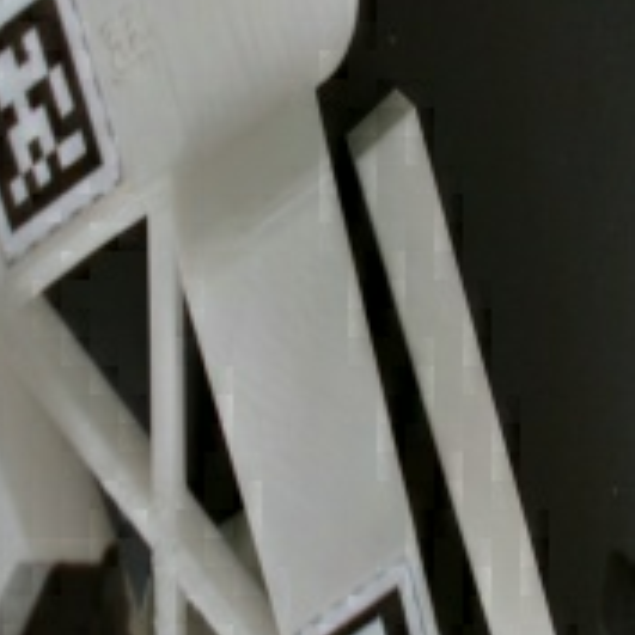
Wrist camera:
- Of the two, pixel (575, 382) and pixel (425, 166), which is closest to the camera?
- Pixel (425, 166) is nearer the lens.
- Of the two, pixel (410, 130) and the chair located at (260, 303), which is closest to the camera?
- The chair located at (260, 303) is nearer the lens.
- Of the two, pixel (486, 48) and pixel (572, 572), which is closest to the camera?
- Pixel (486, 48) is nearer the lens.
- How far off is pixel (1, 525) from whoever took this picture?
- Somewhere near 106 mm.
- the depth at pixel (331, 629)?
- It's 116 mm away.
